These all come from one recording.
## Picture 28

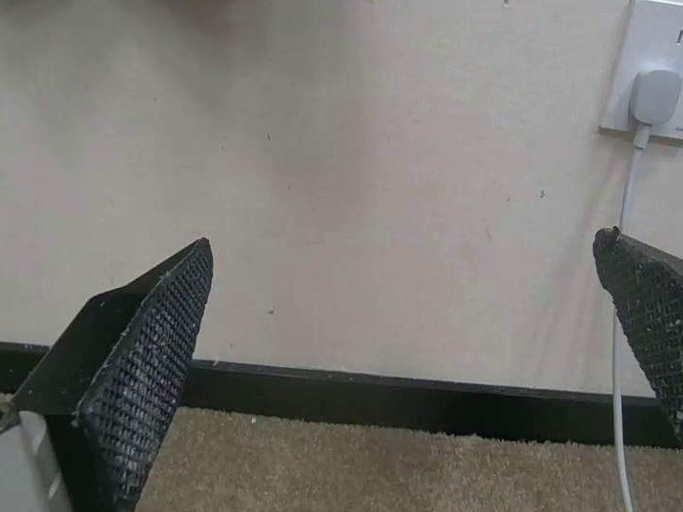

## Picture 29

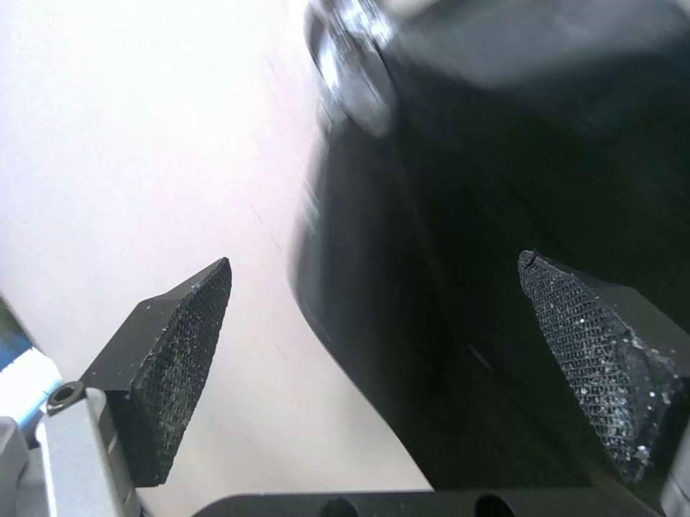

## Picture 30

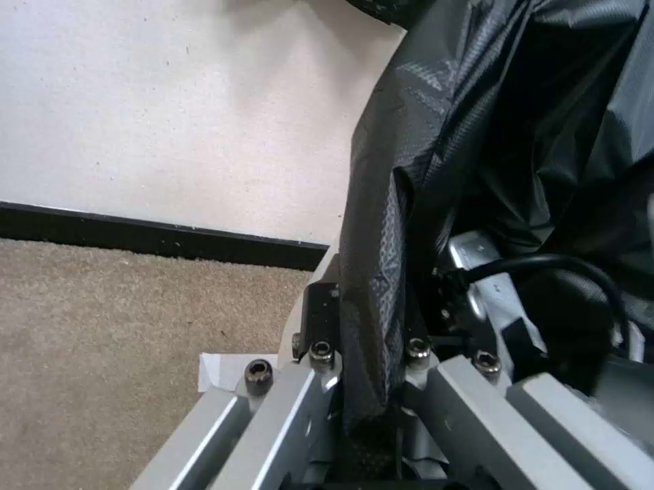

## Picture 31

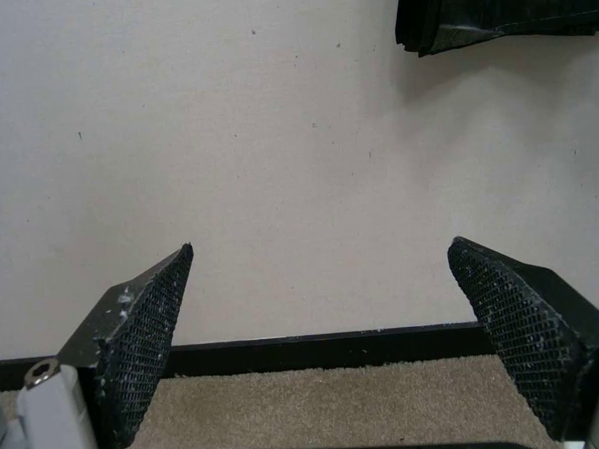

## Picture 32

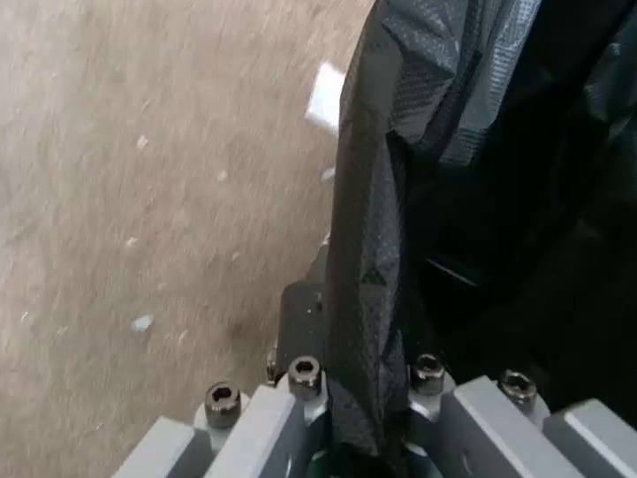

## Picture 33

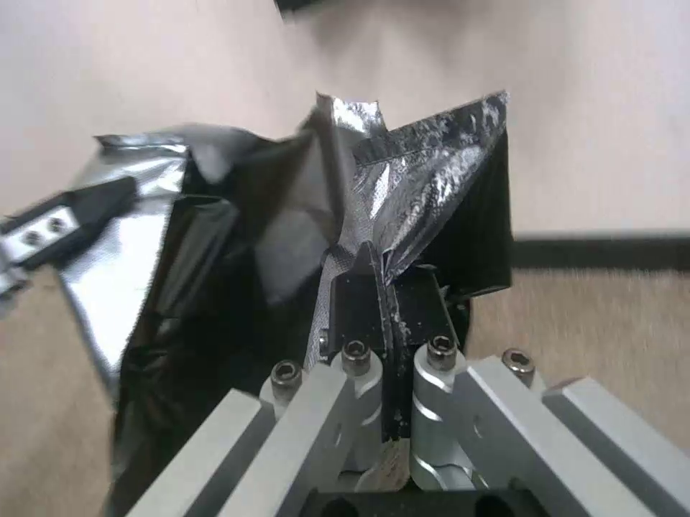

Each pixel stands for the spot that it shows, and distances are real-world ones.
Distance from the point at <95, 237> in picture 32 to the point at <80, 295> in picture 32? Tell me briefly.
Roughly 1.4 inches.
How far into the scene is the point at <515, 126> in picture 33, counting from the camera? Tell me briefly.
Depth: 19.0 inches.
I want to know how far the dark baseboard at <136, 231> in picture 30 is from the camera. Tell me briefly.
Maybe 22.5 inches.
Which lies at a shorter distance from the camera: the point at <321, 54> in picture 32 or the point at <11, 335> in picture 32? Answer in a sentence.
The point at <11, 335> in picture 32 is nearer.
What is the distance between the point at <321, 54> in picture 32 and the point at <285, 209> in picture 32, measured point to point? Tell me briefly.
Just about 5.3 inches.
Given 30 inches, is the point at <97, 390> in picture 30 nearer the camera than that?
Yes
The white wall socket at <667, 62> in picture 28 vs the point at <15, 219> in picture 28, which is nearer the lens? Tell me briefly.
the white wall socket at <667, 62> in picture 28
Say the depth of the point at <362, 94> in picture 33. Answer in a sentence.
The camera is 20.8 inches from the point at <362, 94> in picture 33.
